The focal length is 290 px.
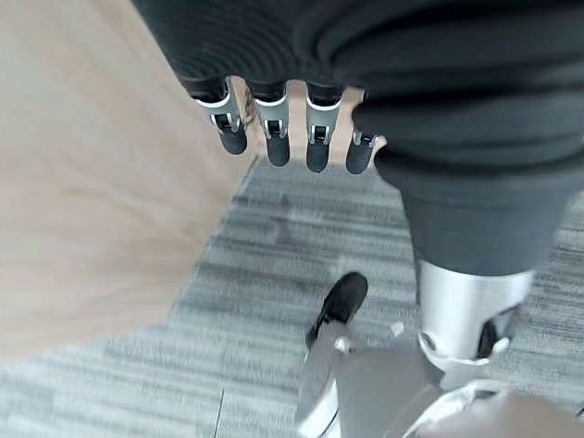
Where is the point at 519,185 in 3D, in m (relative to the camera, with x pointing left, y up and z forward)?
(-0.037, 0.005, 0.047)

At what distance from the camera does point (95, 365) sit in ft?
1.899

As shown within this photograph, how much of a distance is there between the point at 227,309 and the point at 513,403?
52.5cm

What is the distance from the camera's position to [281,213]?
2.021ft

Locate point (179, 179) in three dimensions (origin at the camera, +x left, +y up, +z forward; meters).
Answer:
(0.148, 0.052, 0.389)

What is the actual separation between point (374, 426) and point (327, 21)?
18.9 centimetres

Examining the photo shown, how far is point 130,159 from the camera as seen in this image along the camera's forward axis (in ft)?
0.977

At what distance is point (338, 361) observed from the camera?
0.277 m

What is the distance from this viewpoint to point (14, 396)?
1.900 feet

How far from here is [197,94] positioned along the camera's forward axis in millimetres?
110

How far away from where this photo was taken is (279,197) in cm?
62.3

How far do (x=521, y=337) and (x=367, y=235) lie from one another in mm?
340

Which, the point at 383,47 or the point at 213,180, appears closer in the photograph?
the point at 383,47

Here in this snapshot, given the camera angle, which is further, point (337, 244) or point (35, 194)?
point (337, 244)

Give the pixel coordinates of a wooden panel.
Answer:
(88, 184)

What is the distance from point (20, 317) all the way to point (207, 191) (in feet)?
0.924

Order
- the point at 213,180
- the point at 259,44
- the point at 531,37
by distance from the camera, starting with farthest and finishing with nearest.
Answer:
1. the point at 213,180
2. the point at 259,44
3. the point at 531,37

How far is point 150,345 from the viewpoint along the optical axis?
57.8 centimetres
